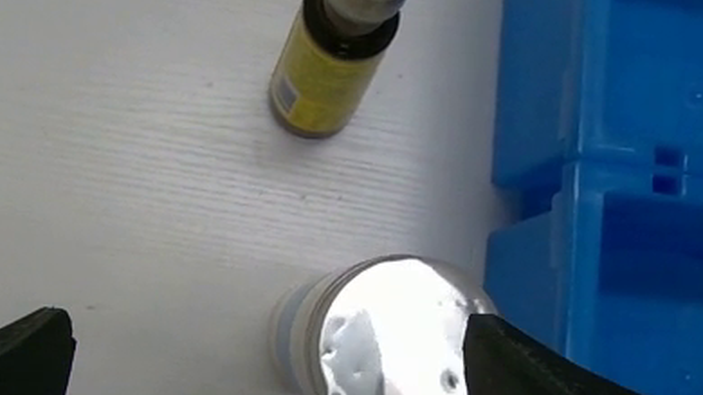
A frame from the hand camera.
TCP approach distance the silver-capped container @ (368,336) (centimeters): 2.7
sideways move to the slim amber bottle (centimeters): right 2.3
the blue three-compartment bin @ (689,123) forward separation from the jaw tips along the tool axis (centimeters): 21.3
the silver-capped container @ (368,336) horizontal offset from tool tip (centimeters): right 2.8
